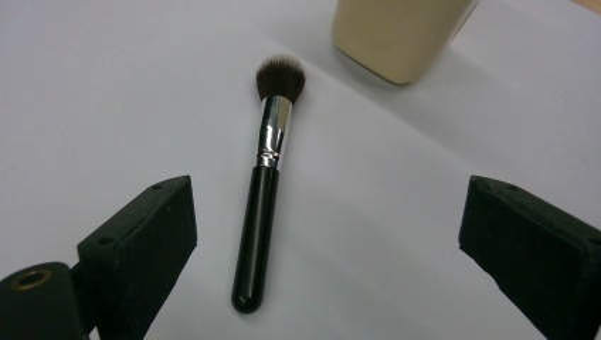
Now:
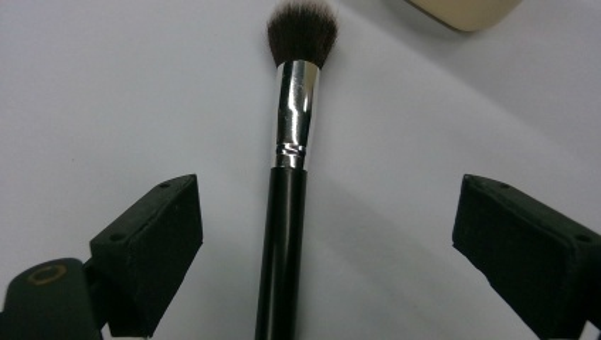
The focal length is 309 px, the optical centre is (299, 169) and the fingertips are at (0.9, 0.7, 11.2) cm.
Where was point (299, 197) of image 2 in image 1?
[272, 190]
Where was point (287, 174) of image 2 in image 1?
[262, 170]
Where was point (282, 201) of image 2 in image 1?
[259, 191]
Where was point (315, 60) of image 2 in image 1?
[288, 96]
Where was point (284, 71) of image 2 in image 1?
[266, 103]
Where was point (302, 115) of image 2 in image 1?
[277, 131]
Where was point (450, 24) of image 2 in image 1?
[388, 79]
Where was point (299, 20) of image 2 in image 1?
[278, 70]
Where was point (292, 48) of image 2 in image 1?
[272, 88]
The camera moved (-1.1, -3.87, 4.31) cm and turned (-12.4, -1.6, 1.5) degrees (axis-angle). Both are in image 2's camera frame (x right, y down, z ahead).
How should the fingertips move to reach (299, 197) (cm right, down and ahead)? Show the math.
Same point in image 1: (272, 190)
Lens distortion: small
With the camera's turn undone = (272, 190) rotated by (12.4, 1.6, -1.5) degrees = (280, 123)
Parallax in y = 123 - 197 = -74 px
Pixels from centre = 123 - 169 = -46 px
Depth = (focal length * move down - pixels from centre * move ahead) / parallax = (309 * (-3.87) - (-46) * 4.31) / (-74) = (-1195.83 - (-198.26)) / (-74) = -997.57 / (-74) = 13.5 cm
Right of the camera = (x - centre x) * depth / focal length = (299 - 299) * 13.5 / 309 = 0.0 cm
Down from the camera = (y - centre y) * depth / focal length = (197 - 169) * 13.5 / 309 = 1.2 cm
From the fingertips = (right, down, depth) - fingertips = (0.0, 1.2, 13.5) - (0.9, 0.7, 11.2) = (-0.9, 0.5, 2.3) cm
Between the fingers? no
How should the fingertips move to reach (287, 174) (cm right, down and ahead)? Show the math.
Same point in image 1: (262, 170)
Lens distortion: small
With the camera's turn undone = (262, 170) rotated by (12.4, 1.6, -1.5) degrees = (269, 103)
Parallax in y = 103 - 174 = -71 px
Pixels from centre = 103 - 169 = -66 px
Depth = (focal length * move down - pixels from centre * move ahead) / parallax = (309 * (-3.87) - (-66) * 4.31) / (-71) = (-1195.83 - (-284.46)) / (-71) = -911.37 / (-71) = 12.8 cm
Right of the camera = (x - centre x) * depth / focal length = (287 - 299) * 12.8 / 309 = -0.5 cm
Down from the camera = (y - centre y) * depth / focal length = (174 - 169) * 12.8 / 309 = 0.2 cm
From the fingertips = (right, down, depth) - fingertips = (-0.5, 0.2, 12.8) - (0.9, 0.7, 11.2) = (-1.4, -0.5, 1.6) cm
Between the fingers? no
